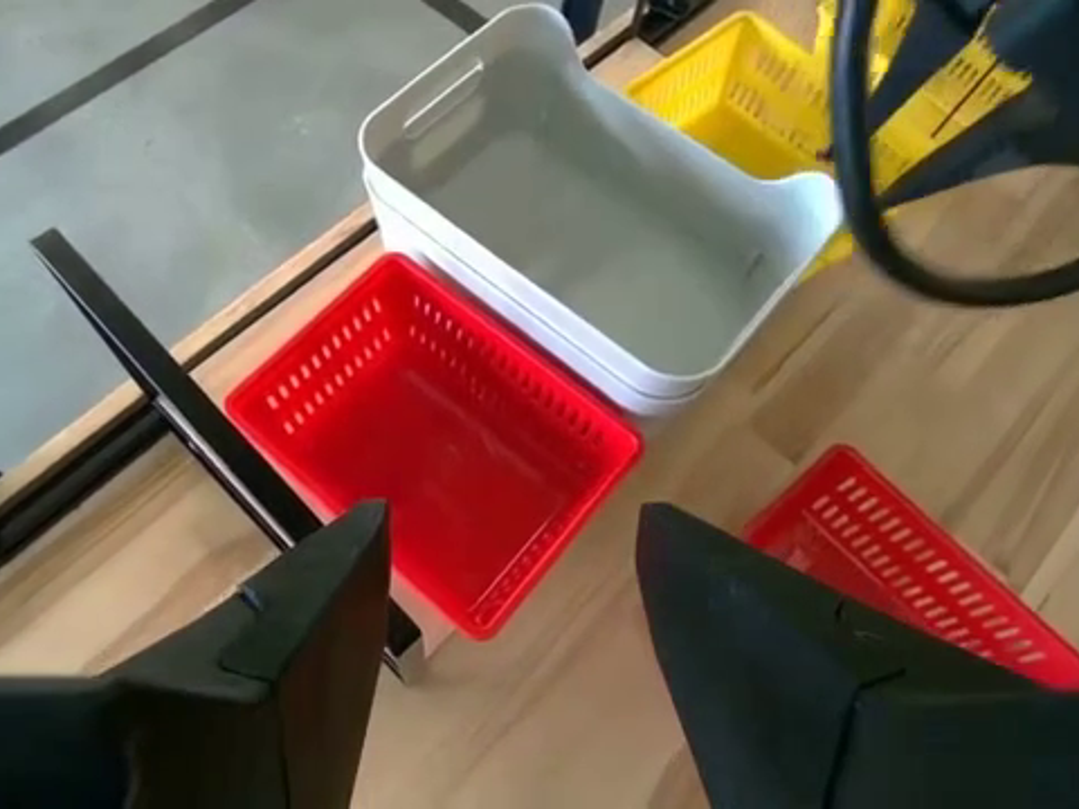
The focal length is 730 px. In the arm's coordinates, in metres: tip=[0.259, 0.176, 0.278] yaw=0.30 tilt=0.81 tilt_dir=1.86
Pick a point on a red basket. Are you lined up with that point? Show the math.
Red basket: at (423, 439)
Going straight down, the gripper lands at: (476, 699)
Gap right in the picture ≈ -0.029 m
Gap up in the picture ≈ 0.139 m
Picture right, in the arm's axes = (cos(yaw), sin(yaw)) = (cos(0.30), sin(0.30)) = (0.955, 0.296)
Picture up, in the arm's axes = (-sin(yaw), cos(yaw)) = (-0.296, 0.955)
Move = gap right * picture right + gap up * picture up = -0.029 * (0.955, 0.296) + 0.139 * (-0.296, 0.955) = (-0.069, 0.124) m
Goal = tip + move = (0.259, 0.176) + (-0.069, 0.124) = (0.190, 0.300) m
Length of the move = sqrt((-0.069)^2 + 0.124^2) = 0.142 m
Lined up (within 0.02 m)? 0.142 >= 0.02, so no
